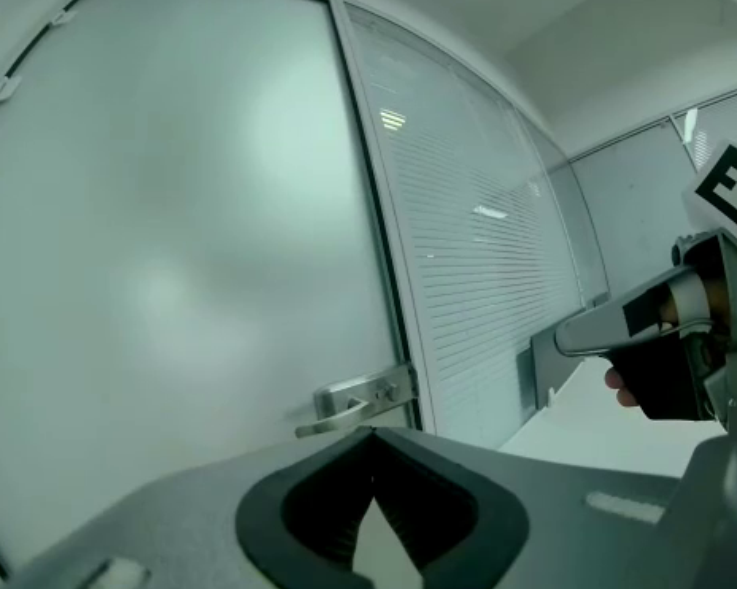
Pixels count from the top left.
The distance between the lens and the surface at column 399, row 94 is 60.0 cm.
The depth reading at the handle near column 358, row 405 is 34.0 cm.
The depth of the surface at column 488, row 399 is 54.3 cm.
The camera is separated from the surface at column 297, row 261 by 37.1 cm.
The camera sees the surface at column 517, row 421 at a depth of 59.4 cm.
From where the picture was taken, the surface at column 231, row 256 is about 32.0 cm away.
